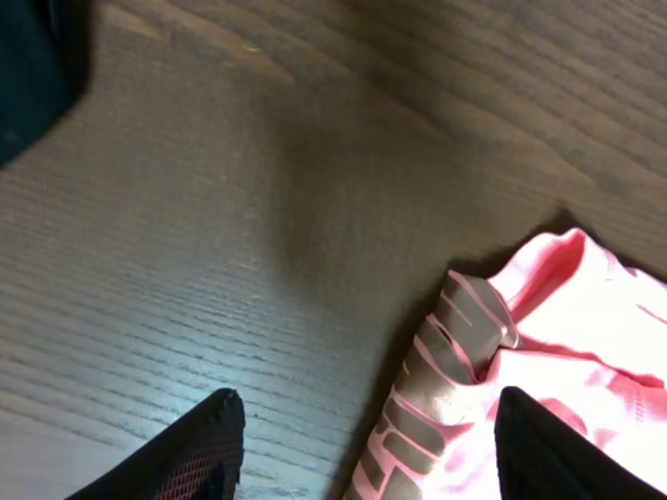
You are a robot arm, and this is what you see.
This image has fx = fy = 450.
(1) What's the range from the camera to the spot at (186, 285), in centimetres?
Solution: about 20.7 centimeters
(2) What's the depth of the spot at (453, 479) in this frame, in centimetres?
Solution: about 19.4 centimeters
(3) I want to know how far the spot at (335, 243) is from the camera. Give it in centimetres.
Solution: about 21.3 centimeters
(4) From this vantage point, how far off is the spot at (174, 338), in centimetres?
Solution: about 20.7 centimeters
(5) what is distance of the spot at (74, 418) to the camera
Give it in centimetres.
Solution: about 20.3 centimeters
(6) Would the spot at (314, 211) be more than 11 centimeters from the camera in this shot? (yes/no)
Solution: yes
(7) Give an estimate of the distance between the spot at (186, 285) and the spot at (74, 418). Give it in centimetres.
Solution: about 7.5 centimeters
